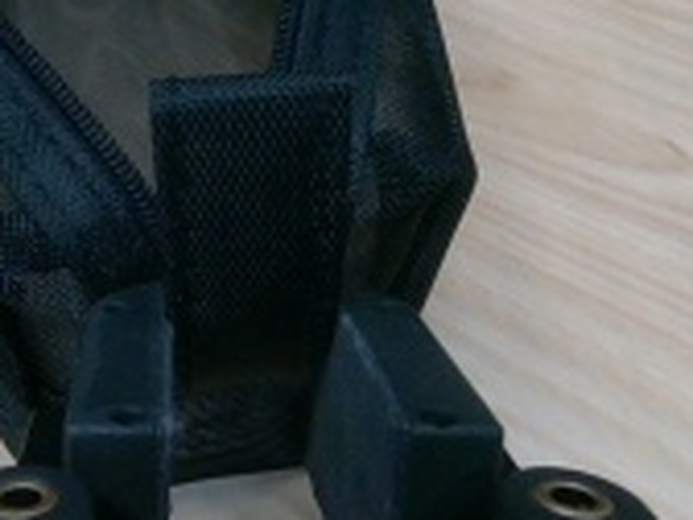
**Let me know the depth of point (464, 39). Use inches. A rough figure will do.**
The depth is 9 in.

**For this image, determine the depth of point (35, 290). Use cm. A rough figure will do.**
I'd say 9 cm.

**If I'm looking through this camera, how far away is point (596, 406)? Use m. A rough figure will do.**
I'd estimate 0.17 m.

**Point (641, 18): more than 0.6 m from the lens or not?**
No

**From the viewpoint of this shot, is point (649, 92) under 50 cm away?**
Yes

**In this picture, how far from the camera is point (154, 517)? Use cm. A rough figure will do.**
Approximately 7 cm.

